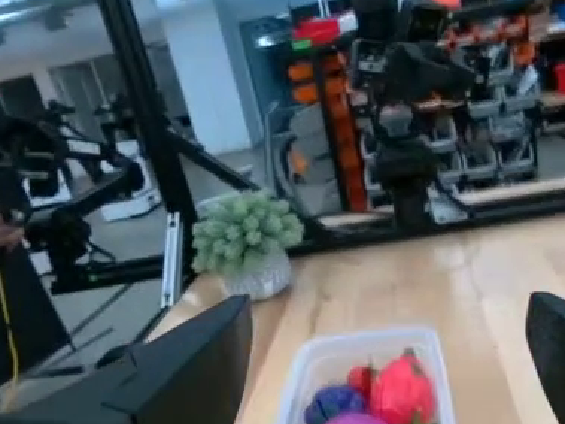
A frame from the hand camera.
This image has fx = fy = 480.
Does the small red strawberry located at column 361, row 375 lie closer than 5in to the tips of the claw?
No.

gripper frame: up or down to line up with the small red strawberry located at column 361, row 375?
Down.

